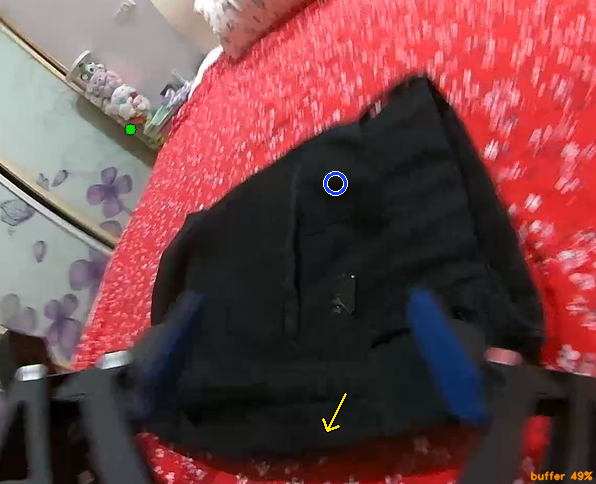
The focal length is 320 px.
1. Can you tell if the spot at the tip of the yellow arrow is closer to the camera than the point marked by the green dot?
yes
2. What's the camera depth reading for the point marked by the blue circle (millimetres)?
195 mm
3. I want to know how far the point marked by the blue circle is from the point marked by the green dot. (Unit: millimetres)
2171 mm
